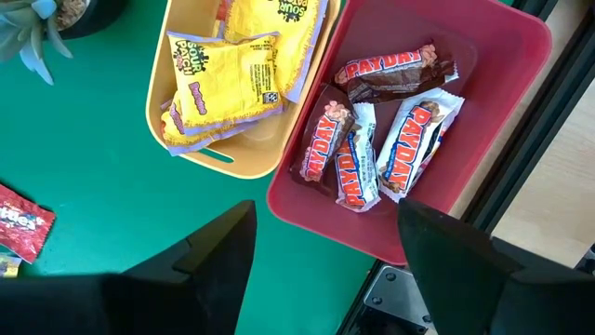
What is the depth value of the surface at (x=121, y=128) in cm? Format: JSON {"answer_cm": 28.4}
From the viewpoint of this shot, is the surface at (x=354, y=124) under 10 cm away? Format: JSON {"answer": false}
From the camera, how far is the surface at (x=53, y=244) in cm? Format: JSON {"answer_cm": 32.7}
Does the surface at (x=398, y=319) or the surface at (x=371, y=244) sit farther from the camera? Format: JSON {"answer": "surface at (x=398, y=319)"}
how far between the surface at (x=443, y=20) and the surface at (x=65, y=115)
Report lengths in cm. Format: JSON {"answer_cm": 34.3}
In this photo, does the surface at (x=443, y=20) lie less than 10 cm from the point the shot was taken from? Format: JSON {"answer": false}
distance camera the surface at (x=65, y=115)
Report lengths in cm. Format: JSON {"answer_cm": 28.4}
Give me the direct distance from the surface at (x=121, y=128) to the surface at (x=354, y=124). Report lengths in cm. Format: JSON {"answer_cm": 21.7}
